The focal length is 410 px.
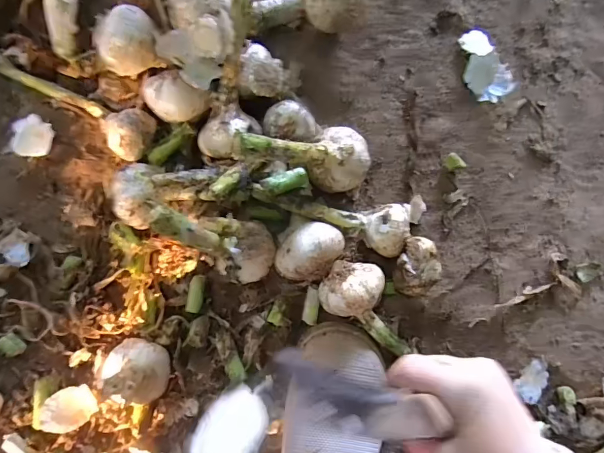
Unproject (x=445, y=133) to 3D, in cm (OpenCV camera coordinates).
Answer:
(14.6, -9.4, 41.2)

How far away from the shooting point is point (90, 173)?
0.378 metres

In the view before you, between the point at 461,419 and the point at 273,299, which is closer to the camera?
the point at 461,419

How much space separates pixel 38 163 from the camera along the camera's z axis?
1.214 feet

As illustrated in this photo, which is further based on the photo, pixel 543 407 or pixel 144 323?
pixel 543 407

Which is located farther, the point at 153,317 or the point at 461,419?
the point at 153,317

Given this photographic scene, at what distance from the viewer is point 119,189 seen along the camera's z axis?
0.332 m

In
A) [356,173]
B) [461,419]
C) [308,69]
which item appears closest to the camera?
[461,419]

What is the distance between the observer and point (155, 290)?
1.257ft

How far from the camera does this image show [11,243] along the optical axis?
14.41 inches

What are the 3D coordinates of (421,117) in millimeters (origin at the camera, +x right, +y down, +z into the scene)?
(120, -109, 407)

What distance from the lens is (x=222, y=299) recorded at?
395 mm

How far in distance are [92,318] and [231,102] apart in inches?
9.13

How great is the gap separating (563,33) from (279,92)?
0.322 metres

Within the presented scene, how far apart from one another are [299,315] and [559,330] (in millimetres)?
270

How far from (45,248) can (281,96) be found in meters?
0.255

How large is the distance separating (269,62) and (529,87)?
27.9 centimetres

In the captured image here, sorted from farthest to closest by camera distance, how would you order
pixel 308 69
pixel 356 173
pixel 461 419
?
1. pixel 308 69
2. pixel 356 173
3. pixel 461 419

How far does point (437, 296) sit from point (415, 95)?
202 millimetres

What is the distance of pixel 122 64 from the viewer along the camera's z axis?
345 mm

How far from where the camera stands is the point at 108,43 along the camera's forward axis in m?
0.337

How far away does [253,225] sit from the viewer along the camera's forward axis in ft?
1.164

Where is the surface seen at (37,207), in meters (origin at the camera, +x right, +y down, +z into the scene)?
(-0.242, -0.017, 0.373)
